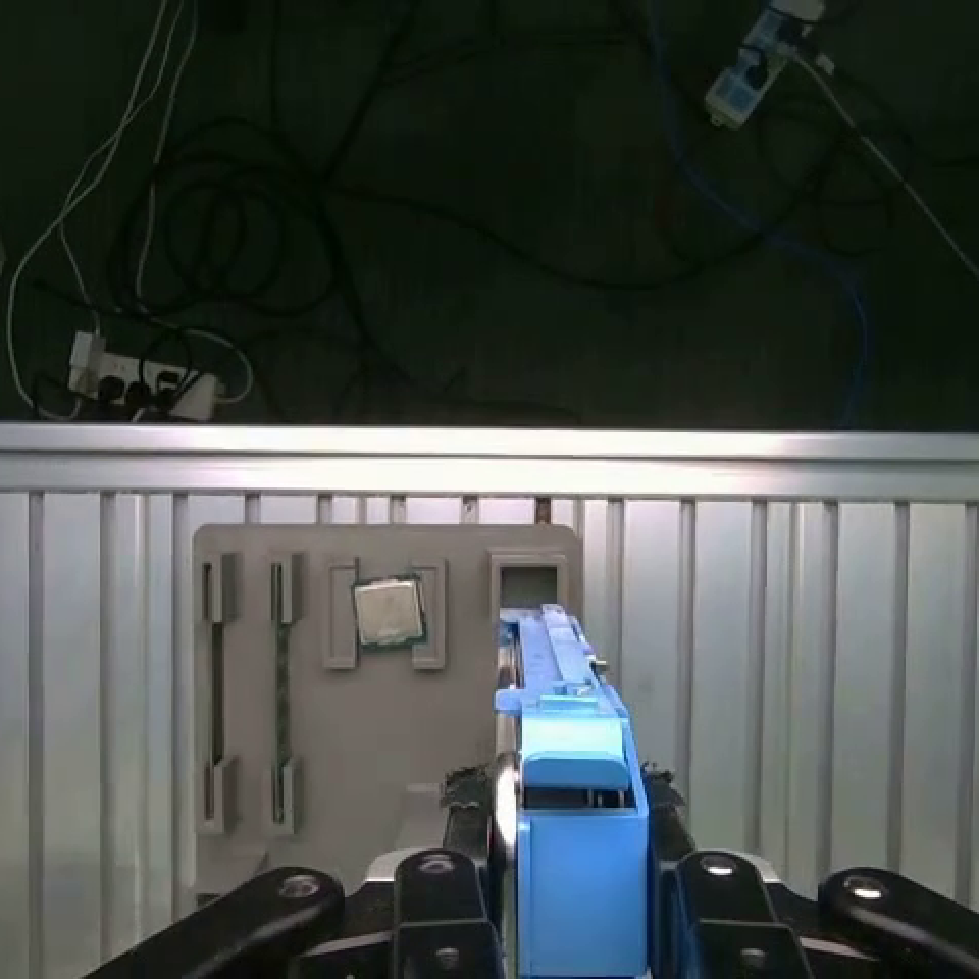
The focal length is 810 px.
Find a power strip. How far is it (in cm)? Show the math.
Pixel: (92, 366)
Edge pixels: (70, 359), (215, 408)
Size in pixels = sqrt((215 - 70)^2 + (408 - 359)^2) = 153 px
Real size ≈ 23.1 cm
Depth = focal length * real size / size in pixels = 810 * 23.1 / 153 = 122.3 cm
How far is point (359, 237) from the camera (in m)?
1.24
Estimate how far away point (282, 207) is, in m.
1.24
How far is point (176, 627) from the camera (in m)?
0.44
